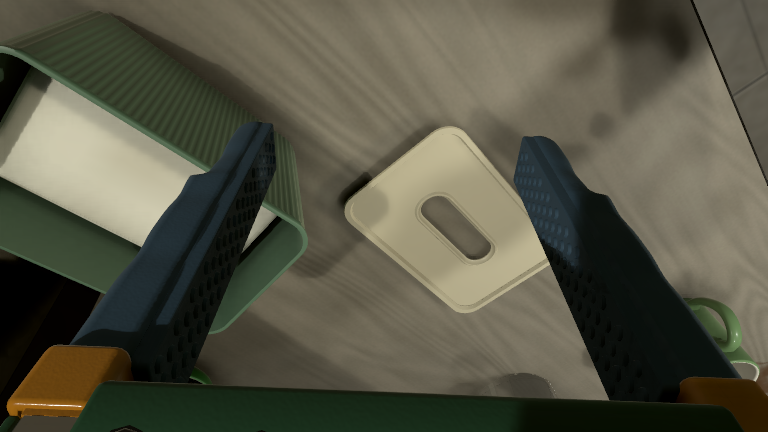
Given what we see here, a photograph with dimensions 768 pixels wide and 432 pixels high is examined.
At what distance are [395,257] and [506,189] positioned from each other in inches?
4.85

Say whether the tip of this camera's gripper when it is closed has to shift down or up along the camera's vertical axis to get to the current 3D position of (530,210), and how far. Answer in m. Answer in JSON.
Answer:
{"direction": "down", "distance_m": 0.020}

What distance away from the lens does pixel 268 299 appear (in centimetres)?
52.0

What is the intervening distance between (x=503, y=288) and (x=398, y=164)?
19.7 centimetres

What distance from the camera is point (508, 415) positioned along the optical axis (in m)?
0.061

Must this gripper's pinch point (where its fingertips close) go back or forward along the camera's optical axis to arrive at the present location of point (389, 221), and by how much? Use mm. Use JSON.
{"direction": "forward", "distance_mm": 294}

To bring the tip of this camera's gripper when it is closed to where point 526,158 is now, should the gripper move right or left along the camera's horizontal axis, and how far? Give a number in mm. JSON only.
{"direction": "right", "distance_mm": 41}

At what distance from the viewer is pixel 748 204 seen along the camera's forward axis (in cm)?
51.5

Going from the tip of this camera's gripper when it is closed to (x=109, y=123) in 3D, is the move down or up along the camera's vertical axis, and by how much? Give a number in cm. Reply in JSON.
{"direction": "up", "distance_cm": 3.5}

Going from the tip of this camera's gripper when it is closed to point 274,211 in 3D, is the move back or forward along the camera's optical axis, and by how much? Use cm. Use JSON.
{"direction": "forward", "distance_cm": 14.0}

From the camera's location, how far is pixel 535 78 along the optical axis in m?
0.407

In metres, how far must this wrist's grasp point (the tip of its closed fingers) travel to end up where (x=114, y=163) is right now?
0.232

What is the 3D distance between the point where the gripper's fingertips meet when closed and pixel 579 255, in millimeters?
73

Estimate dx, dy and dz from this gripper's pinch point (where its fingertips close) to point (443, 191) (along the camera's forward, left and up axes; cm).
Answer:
(28.1, -4.9, 0.1)

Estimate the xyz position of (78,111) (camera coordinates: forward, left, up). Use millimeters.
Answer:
(295, 182, 62)

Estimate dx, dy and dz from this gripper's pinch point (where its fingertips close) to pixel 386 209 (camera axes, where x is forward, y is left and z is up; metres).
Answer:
(0.286, 0.002, -0.015)

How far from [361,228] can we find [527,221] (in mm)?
161

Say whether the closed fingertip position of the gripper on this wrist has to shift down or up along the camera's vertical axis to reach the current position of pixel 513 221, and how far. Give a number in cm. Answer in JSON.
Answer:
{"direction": "down", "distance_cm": 2.7}

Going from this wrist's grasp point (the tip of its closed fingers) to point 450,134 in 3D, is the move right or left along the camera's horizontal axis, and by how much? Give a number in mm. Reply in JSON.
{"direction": "right", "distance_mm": 51}

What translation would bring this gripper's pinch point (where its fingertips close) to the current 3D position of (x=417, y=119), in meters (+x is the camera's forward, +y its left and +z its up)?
(0.250, -0.024, 0.060)
